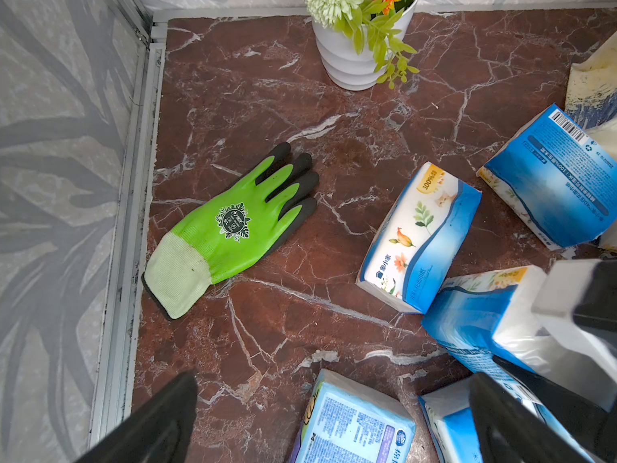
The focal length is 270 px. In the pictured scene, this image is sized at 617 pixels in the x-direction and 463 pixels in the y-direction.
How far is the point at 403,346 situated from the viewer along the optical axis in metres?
0.31

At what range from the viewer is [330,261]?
1.121 feet

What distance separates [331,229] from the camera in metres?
0.35

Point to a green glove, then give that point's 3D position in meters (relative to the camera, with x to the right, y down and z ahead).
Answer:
[235, 224], at (-0.087, -0.008, 0.342)

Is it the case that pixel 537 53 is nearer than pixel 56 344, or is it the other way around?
pixel 56 344

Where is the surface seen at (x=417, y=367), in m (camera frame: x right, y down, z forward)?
(0.129, 0.150, 0.306)

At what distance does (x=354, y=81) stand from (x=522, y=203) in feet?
0.86

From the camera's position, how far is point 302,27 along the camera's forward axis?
422 millimetres

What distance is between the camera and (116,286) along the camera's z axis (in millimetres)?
402

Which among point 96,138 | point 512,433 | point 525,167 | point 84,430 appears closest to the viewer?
point 512,433

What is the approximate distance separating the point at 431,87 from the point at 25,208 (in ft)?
1.68

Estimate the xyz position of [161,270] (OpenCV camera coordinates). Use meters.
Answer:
(-0.167, 0.042, 0.331)

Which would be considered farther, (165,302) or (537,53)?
(537,53)

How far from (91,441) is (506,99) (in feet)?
2.31

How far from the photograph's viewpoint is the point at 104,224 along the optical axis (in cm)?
41.0

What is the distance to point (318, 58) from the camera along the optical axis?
40.8cm

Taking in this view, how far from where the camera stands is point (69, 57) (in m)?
0.37

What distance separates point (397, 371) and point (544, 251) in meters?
0.24
